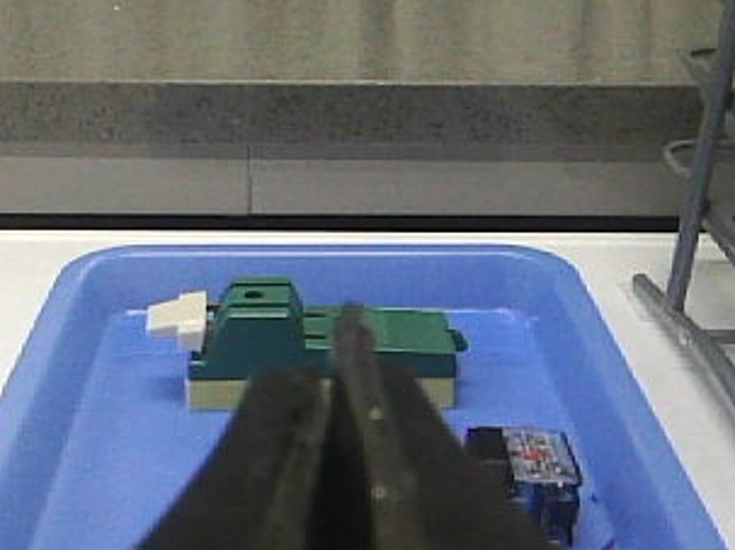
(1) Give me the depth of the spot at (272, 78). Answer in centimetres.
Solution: About 69.5 centimetres
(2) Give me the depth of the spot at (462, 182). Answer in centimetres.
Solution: About 72.4 centimetres
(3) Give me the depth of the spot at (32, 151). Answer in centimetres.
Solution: About 70.5 centimetres
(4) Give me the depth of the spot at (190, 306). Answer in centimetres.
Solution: About 53.1 centimetres
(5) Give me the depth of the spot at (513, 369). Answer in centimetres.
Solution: About 57.1 centimetres
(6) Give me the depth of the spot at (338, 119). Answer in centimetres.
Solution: About 70.2 centimetres
